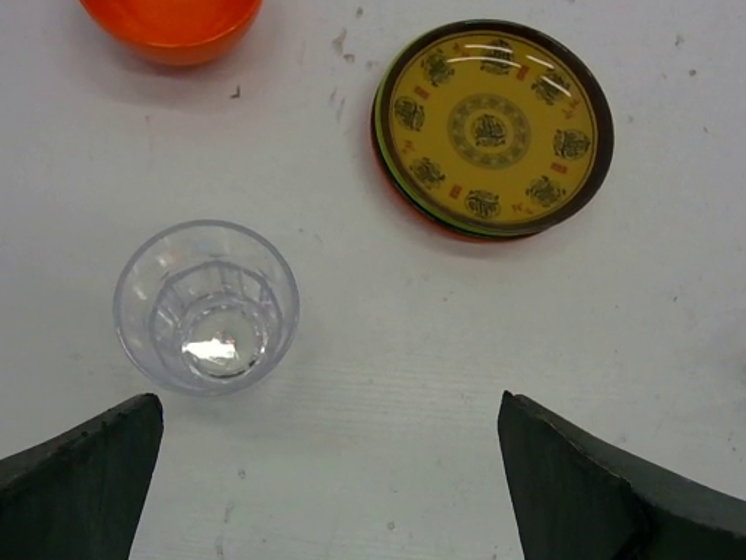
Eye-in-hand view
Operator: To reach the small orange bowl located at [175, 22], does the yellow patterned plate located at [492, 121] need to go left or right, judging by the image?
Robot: left
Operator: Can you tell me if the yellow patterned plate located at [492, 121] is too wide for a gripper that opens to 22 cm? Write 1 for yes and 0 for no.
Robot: 0
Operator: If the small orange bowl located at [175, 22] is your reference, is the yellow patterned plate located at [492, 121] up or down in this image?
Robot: down
